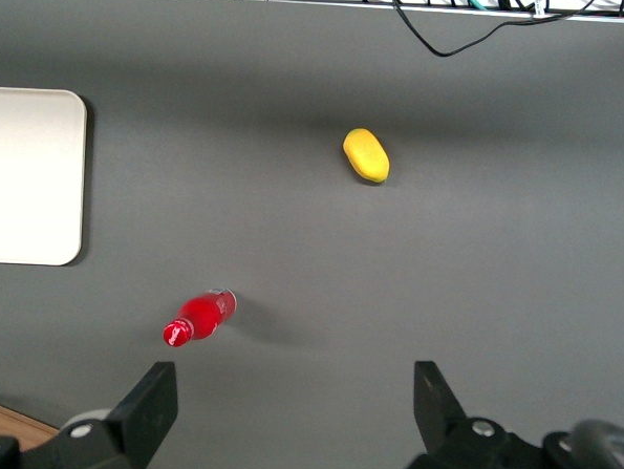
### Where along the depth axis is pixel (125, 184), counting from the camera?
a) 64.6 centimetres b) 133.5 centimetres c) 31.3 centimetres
a

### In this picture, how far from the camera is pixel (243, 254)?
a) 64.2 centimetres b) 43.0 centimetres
a

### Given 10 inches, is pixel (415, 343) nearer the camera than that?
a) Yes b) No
b

